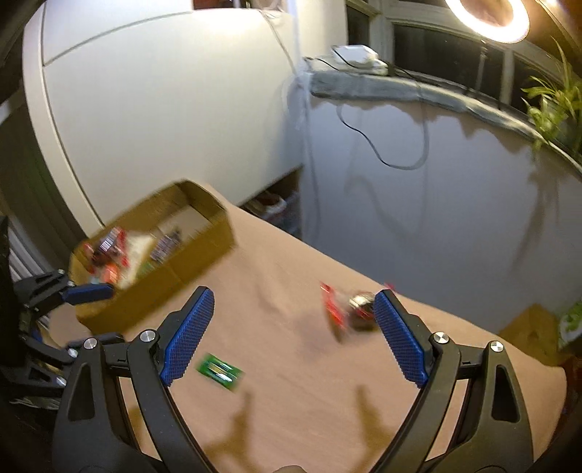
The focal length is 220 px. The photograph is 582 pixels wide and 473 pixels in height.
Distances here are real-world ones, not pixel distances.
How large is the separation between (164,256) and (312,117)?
57.0 cm

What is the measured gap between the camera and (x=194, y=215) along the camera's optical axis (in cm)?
37.1

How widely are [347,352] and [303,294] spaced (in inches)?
3.37

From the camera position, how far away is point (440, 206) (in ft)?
1.672

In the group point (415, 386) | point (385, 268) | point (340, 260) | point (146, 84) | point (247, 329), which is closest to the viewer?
point (415, 386)

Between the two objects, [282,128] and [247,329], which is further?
[282,128]

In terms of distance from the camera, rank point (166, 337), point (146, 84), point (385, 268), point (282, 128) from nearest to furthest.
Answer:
point (166, 337)
point (146, 84)
point (282, 128)
point (385, 268)

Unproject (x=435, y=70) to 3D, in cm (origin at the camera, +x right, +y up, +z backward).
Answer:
(75.4, 83.9, -77.0)

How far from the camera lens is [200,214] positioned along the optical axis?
374 millimetres

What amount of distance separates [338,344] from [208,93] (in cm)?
50.4

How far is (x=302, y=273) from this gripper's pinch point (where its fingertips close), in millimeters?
146

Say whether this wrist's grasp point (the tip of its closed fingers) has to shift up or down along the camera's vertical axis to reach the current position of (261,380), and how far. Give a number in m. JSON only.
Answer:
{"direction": "down", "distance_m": 0.112}

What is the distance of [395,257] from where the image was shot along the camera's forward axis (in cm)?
72.4

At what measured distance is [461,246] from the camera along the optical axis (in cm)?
51.5

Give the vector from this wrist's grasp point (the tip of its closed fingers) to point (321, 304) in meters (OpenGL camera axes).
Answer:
(0.031, -0.048, -0.113)

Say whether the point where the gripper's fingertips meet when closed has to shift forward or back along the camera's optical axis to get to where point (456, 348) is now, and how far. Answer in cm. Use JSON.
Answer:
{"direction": "back", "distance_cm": 7.2}

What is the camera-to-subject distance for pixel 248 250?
0.309 m

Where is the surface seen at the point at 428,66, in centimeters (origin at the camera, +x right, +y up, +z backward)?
(72.1, 87.0, -78.1)

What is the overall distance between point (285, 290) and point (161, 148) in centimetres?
36.1

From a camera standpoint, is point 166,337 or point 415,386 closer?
point 166,337

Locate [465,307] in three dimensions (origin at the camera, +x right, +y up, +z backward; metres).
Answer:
(0.621, -0.279, -0.591)

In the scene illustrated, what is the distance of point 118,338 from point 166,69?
0.436 meters

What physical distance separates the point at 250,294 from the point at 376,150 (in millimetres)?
502

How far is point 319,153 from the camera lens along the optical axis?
0.692m

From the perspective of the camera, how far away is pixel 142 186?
0.368m

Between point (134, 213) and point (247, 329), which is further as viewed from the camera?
point (134, 213)

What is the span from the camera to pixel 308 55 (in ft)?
1.720
